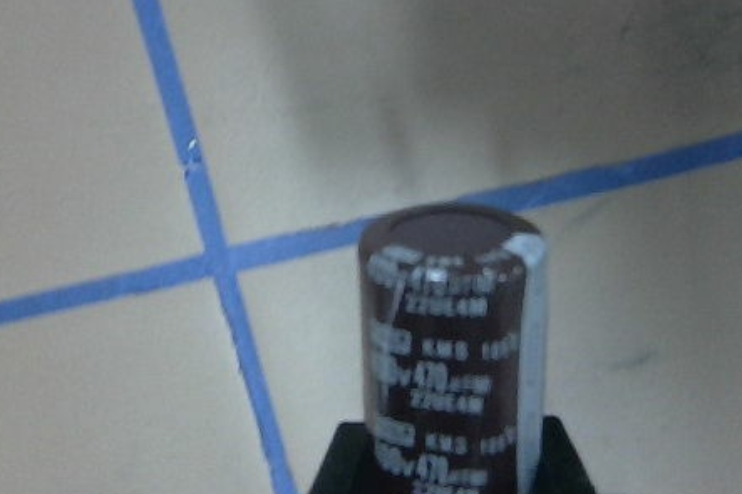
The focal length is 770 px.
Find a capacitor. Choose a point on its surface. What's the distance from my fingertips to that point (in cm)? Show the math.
Where the fingertips would meet: at (441, 465), depth ≈ 16.0 cm
Capacitor: at (449, 272), depth ≈ 11.8 cm
Forward = object depth − fingertip depth = 11.8 − 16.0 = -4.2 cm
Right of the fingertips ≈ -0.2 cm
Down from the fingertips ≈ -4.5 cm
Straight-line distance = √(forward² + right² + down²) = √((-4.2)² + (-0.2)² + (-4.5)²) = 6.2 cm
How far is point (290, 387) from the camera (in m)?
0.321
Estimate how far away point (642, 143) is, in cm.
29.4
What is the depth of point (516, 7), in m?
0.287
